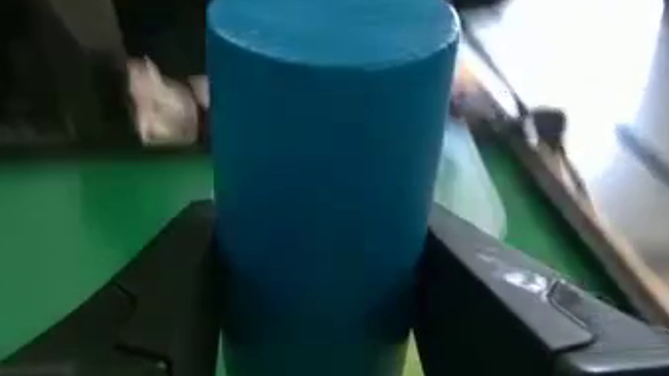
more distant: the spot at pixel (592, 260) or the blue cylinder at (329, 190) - The spot at pixel (592, 260).
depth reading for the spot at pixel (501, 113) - 61 centimetres.
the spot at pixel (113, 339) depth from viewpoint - 6 centimetres.
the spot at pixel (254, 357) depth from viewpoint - 9 centimetres.
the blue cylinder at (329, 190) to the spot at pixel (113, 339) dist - 3 centimetres.
